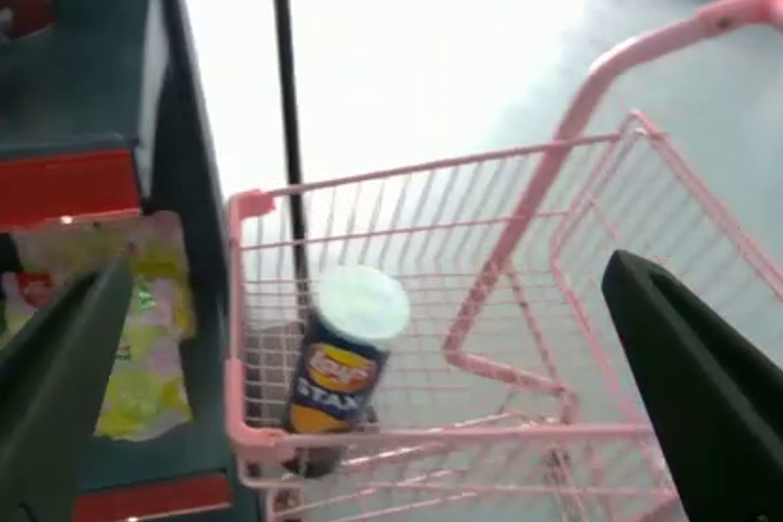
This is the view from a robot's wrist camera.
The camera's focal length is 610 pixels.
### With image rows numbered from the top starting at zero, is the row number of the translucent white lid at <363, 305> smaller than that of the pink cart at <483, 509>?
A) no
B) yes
B

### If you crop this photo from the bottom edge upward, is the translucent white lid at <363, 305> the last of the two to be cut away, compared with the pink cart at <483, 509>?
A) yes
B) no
A

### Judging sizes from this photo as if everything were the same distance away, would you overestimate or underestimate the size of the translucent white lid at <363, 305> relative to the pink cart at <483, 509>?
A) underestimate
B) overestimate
B

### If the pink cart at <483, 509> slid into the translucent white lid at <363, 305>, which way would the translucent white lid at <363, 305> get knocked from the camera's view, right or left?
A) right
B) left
B

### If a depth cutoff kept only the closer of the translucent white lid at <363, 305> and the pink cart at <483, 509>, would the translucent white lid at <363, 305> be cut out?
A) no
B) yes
A

